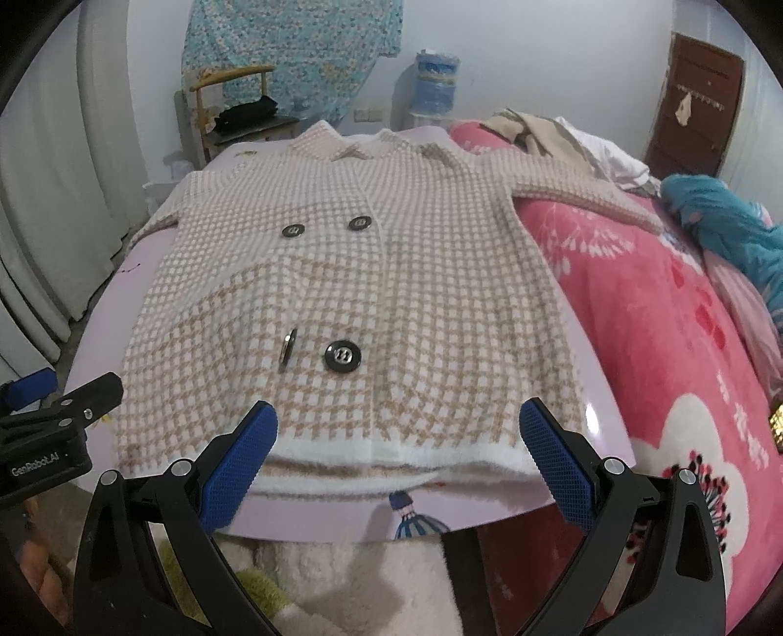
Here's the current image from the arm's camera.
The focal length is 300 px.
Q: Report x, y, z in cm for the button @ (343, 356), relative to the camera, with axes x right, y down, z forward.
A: (-3.9, 2.7, 21.4)
